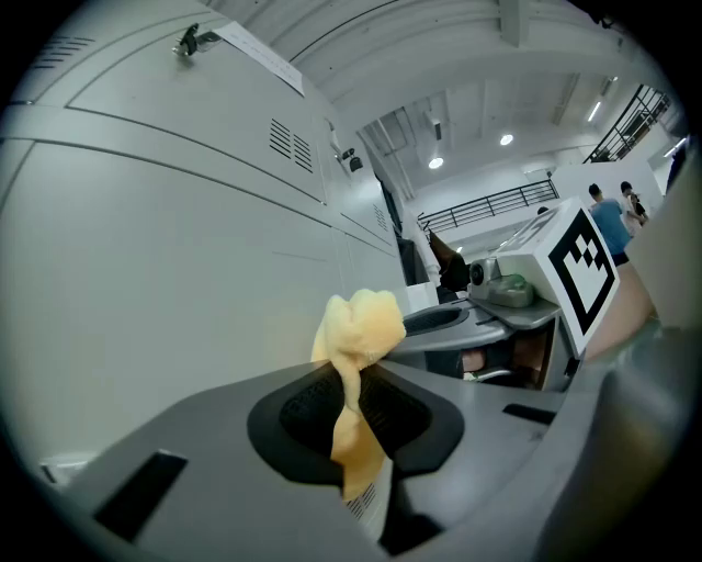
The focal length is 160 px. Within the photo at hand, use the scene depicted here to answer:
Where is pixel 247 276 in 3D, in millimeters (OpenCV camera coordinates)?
(-66, -2, 98)

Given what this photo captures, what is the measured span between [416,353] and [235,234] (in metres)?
0.134

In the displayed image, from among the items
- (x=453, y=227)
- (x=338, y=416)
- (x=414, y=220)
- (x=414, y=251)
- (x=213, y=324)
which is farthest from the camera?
(x=453, y=227)

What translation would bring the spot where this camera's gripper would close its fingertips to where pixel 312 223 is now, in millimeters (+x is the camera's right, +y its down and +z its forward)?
(-48, -112, 58)

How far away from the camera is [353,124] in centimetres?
108.2

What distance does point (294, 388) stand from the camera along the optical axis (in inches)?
2.69

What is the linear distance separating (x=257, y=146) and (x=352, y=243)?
167 mm

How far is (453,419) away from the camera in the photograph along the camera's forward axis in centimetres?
4.0

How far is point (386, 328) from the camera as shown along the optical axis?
8.8 centimetres

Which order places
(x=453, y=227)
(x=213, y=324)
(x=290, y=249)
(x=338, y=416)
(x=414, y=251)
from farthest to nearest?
(x=453, y=227) > (x=414, y=251) > (x=290, y=249) > (x=338, y=416) > (x=213, y=324)

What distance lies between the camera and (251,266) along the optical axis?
4.01 inches

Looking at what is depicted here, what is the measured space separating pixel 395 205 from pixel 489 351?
538.0cm

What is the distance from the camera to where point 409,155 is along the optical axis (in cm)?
375.8

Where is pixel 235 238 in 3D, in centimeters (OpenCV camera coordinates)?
(-7.5, -2.6, 9.4)

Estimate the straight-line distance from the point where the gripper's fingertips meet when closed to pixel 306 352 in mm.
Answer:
45

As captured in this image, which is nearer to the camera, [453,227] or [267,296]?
[267,296]

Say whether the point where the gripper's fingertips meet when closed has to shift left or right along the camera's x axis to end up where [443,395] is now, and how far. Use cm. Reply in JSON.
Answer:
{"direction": "right", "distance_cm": 3.1}

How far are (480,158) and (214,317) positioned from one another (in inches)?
254.44

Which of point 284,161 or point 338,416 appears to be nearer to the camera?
point 338,416

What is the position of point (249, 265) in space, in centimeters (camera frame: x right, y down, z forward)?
(-6.7, -0.9, 10.0)

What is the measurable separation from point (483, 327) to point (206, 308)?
0.154m

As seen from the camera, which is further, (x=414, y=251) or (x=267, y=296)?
(x=414, y=251)

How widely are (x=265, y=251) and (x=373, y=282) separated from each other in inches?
7.33

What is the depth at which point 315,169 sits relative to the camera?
19.7 cm

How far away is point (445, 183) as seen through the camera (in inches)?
179.35

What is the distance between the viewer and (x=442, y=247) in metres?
1.241

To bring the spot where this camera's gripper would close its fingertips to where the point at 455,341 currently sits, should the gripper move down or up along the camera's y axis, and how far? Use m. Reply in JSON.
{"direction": "up", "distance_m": 0.019}
